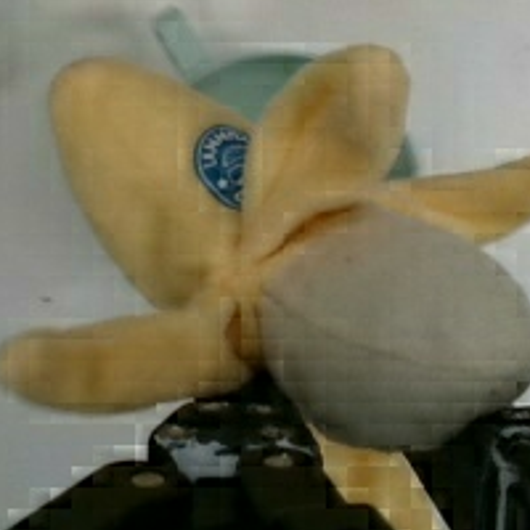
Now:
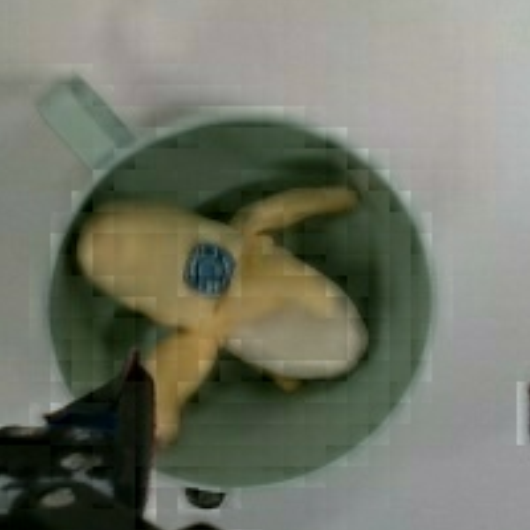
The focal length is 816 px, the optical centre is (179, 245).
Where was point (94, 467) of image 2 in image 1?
on the gripper
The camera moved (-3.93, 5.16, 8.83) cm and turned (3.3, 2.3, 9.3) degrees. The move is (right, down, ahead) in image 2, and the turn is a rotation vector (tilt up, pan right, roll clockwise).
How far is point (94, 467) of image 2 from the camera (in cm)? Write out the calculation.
In image 1: it moves with the camera, so can't triangulate
Estimated depth: about 11.3 cm
